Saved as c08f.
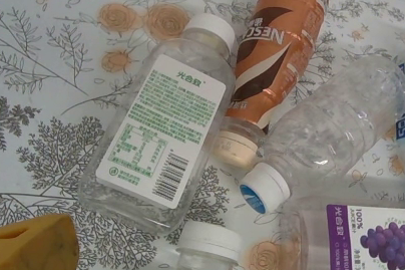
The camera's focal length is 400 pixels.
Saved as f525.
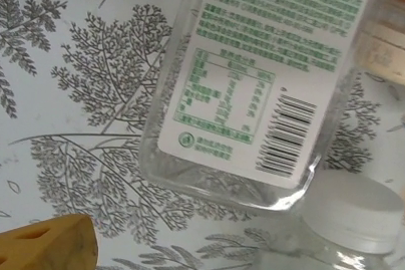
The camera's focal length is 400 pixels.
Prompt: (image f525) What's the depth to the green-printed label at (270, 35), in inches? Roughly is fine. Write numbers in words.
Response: Five inches

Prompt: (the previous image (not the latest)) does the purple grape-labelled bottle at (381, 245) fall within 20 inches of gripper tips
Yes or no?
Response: Yes

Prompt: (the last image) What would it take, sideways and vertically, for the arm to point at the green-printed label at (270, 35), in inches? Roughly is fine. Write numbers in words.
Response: Right by zero inches / up by one inch

